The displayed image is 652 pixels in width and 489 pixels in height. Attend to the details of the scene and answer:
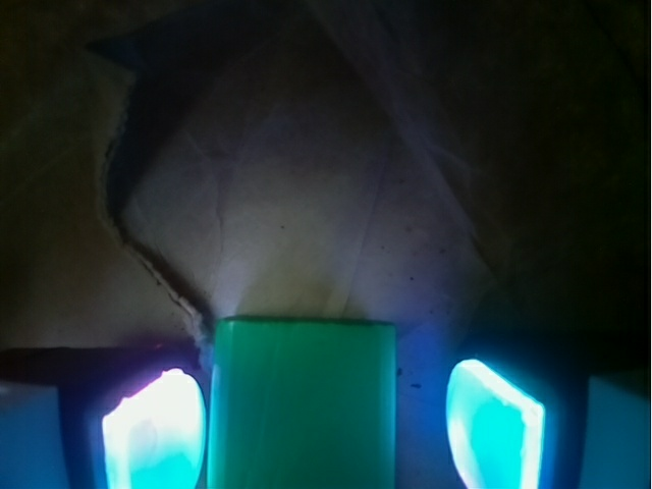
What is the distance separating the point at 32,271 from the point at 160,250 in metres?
0.04

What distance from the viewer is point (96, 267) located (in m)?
0.08

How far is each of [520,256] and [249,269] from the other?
0.06 metres

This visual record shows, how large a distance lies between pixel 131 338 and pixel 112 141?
52 mm

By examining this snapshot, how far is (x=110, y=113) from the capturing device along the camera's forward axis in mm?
88

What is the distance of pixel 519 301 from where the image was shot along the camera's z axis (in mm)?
73

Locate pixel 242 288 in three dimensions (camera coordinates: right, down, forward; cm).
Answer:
(-1.5, 0.9, 7.8)

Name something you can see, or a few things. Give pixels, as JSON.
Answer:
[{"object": "green block", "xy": [301, 401]}]

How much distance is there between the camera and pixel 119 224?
3.22 inches

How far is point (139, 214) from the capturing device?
82 millimetres

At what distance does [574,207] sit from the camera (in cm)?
7.4

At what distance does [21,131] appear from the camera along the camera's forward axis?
0.09 m

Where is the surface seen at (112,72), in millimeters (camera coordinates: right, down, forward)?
(-54, -49, 88)

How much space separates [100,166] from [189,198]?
1.07 inches

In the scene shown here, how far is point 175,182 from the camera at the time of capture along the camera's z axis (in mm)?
83
